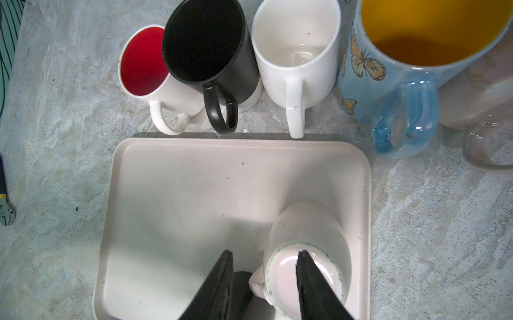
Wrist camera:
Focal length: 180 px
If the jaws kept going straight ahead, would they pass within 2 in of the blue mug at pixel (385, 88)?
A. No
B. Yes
A. No

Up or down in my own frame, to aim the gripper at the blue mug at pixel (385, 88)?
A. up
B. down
A. up

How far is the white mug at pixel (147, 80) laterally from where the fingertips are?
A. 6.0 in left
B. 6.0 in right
A. 6.0 in left

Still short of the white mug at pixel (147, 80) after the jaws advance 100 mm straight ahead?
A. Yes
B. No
A. Yes

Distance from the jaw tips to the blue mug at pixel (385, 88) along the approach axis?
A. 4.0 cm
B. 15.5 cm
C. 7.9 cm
C. 7.9 cm

